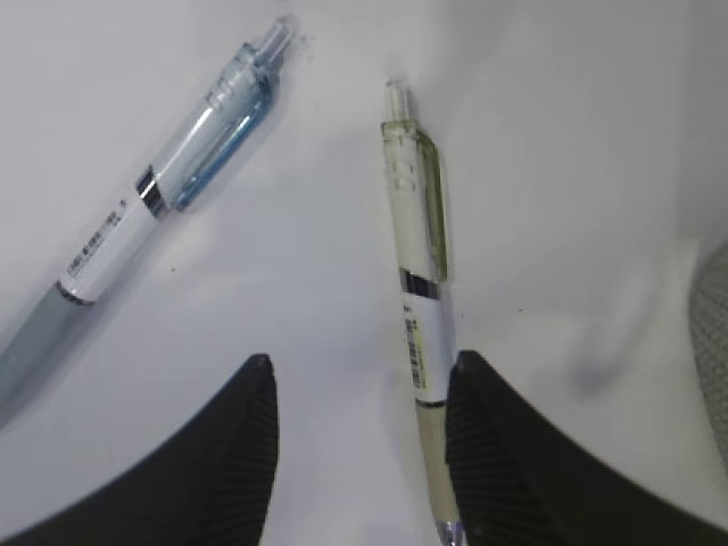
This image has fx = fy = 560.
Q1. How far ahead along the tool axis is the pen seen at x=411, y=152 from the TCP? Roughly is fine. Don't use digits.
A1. Fifty-six millimetres

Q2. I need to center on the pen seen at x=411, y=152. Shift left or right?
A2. Right

